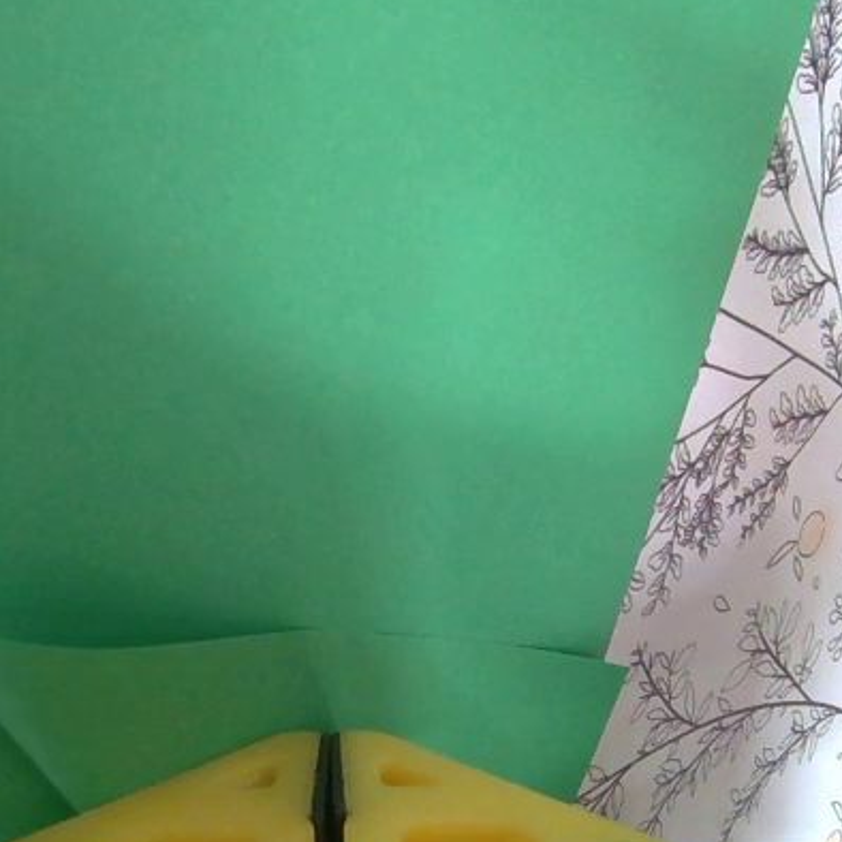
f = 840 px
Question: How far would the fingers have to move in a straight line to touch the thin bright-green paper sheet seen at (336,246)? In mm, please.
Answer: That's about 57 millimeters.

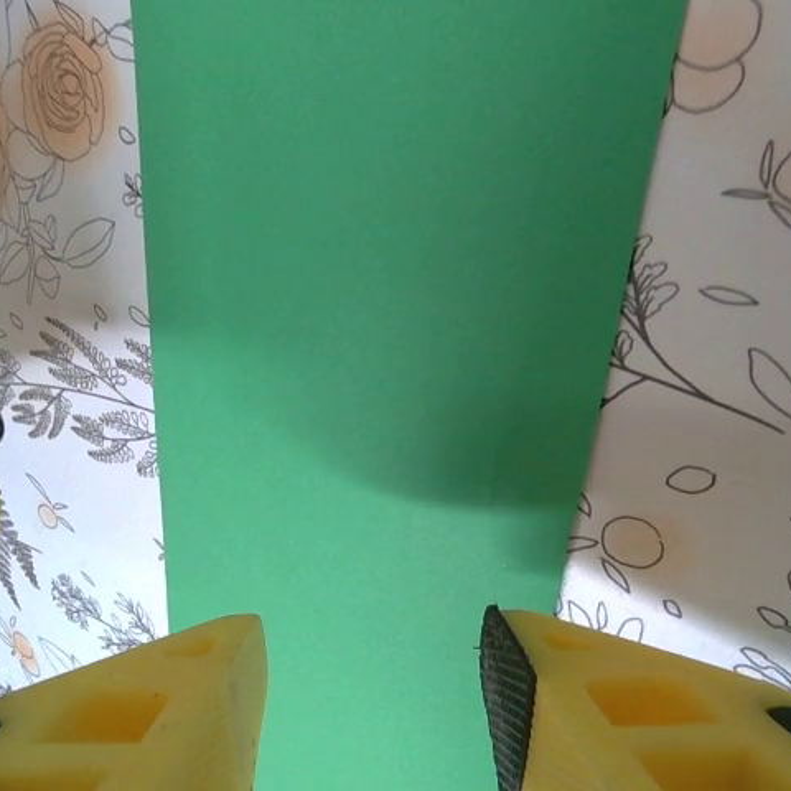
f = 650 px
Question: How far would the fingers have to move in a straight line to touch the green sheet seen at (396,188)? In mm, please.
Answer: That's about 68 millimeters.

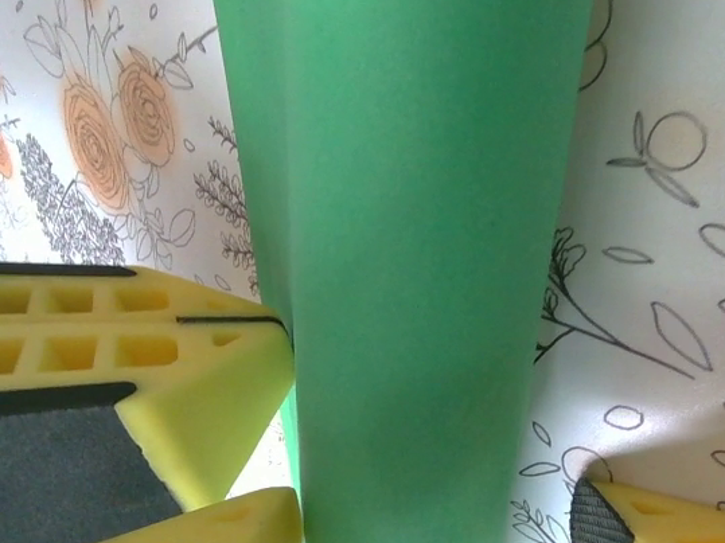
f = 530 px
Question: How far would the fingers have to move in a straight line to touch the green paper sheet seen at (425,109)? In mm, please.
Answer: That's about 68 millimeters.

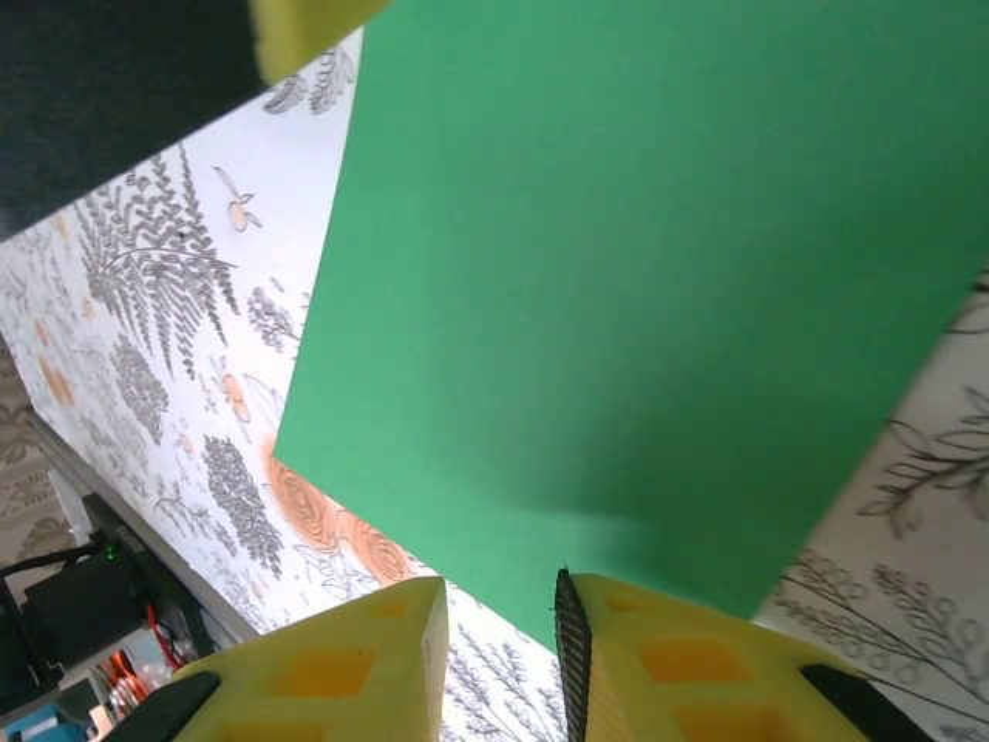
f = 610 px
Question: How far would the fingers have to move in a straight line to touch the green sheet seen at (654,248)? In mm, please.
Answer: That's about 57 millimeters.

